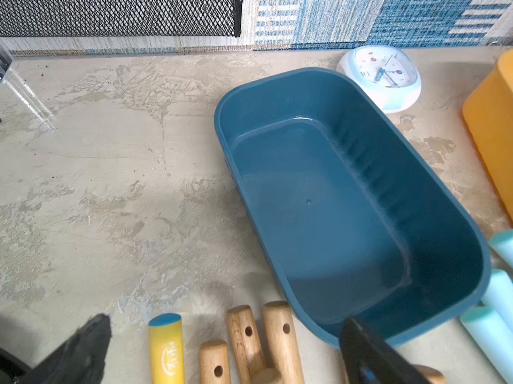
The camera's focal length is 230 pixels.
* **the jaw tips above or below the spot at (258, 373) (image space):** above
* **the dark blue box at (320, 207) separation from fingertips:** 20 centimeters
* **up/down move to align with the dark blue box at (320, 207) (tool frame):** 4 centimeters down
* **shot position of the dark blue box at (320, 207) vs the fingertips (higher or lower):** higher
